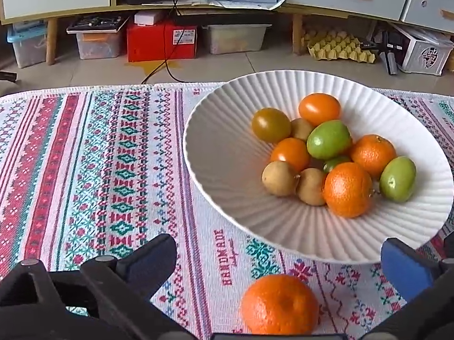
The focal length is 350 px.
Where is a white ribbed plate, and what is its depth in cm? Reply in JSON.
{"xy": [225, 159], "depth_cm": 24.9}
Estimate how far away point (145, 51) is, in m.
1.001
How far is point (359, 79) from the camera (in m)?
1.196
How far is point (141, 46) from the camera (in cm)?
98.4
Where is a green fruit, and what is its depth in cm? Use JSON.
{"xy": [399, 176], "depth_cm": 23.9}
